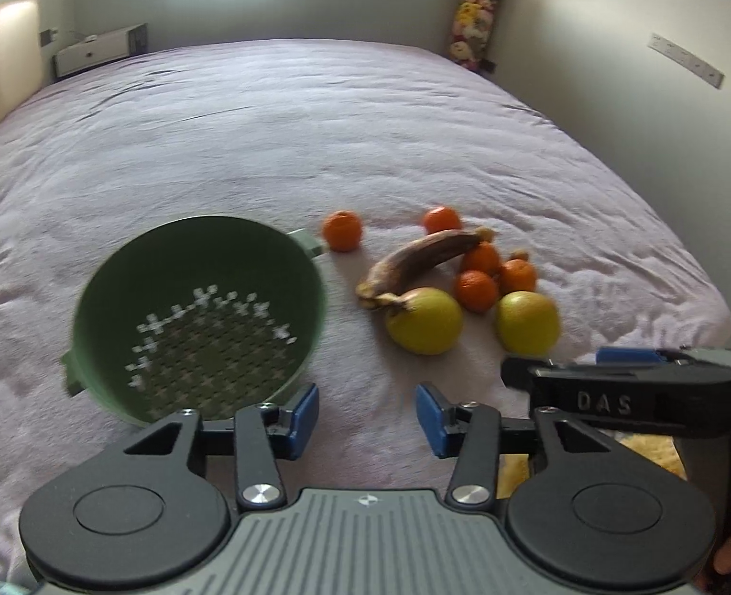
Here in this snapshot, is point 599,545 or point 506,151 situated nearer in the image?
point 599,545

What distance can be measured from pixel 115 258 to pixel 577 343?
0.47 meters

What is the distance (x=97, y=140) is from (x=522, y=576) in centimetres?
84.6

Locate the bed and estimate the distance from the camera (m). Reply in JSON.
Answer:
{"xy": [270, 144], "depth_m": 0.542}

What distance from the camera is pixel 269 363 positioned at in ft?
0.97

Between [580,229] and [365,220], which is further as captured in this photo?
[580,229]

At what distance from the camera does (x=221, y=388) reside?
272 mm

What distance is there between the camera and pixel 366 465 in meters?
0.25

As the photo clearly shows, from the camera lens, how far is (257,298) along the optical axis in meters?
0.33

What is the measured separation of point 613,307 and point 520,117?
753 mm

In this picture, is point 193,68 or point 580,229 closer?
point 580,229

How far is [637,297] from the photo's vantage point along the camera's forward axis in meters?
0.43

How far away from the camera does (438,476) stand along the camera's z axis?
0.814 feet

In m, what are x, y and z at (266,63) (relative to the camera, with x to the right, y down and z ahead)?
(-0.309, -0.728, 0.910)

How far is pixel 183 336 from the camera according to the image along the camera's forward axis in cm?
29.8

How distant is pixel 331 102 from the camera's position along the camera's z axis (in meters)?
0.70

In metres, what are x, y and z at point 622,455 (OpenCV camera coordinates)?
(0.061, 0.037, 0.062)

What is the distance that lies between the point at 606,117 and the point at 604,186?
1154mm

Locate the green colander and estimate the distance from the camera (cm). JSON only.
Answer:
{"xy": [198, 316], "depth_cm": 31.4}
